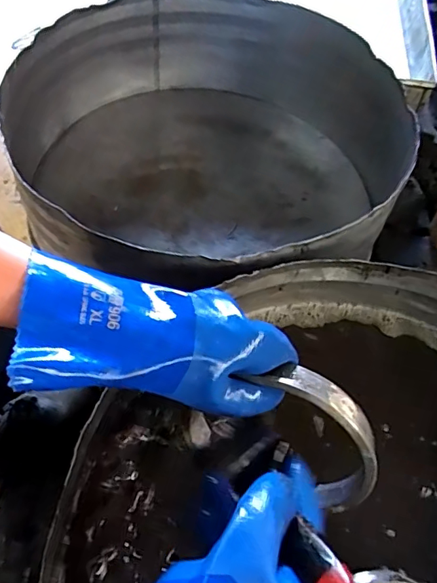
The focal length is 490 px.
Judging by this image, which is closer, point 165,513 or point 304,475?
point 304,475

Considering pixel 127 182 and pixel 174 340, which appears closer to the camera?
pixel 174 340

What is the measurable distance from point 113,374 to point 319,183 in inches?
26.44

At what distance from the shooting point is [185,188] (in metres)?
0.865

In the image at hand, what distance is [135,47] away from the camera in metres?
0.917

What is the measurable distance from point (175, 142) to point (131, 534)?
0.722 m

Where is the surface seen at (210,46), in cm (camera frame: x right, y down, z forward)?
(-1.5, -46.1, 94.9)

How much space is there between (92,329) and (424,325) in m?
0.430

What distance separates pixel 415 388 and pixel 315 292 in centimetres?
15.8

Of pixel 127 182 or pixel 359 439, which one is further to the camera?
pixel 127 182

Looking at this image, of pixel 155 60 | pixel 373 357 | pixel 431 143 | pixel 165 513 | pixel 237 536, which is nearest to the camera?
pixel 237 536

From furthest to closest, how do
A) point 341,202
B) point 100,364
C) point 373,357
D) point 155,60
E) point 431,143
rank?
1. point 431,143
2. point 155,60
3. point 341,202
4. point 373,357
5. point 100,364

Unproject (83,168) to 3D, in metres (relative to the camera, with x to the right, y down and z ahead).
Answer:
(-0.238, -0.216, 0.875)

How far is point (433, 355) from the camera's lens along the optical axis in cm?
59.2

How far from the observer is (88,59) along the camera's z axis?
887 mm

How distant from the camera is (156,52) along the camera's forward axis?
0.953m

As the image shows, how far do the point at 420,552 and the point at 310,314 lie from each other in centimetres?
27.5

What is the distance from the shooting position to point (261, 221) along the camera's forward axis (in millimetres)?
835

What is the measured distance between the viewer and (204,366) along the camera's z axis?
1.206 feet

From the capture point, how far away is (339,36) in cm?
85.5

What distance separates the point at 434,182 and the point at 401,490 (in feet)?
2.688

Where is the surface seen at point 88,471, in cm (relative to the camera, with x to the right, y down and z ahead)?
(-12.8, 17.8, 47.8)

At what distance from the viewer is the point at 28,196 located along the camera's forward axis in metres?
0.584
